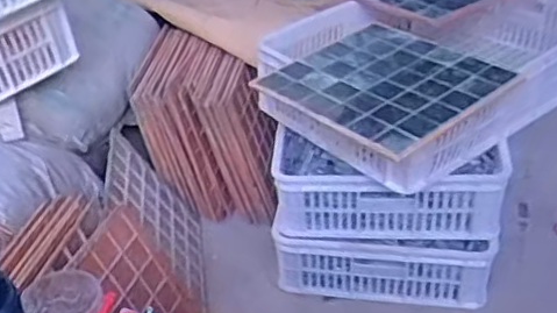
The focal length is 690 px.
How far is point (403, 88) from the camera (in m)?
1.250
